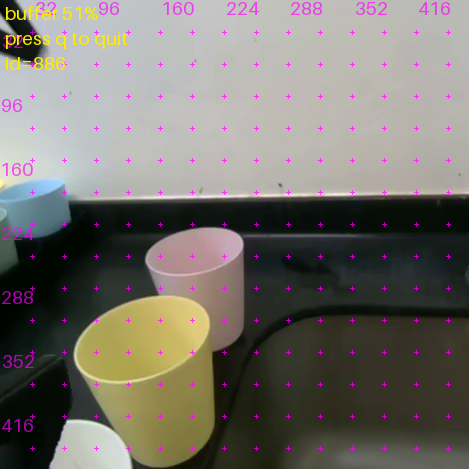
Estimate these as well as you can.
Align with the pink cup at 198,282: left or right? Left.
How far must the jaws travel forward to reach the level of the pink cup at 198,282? Around 181 mm.
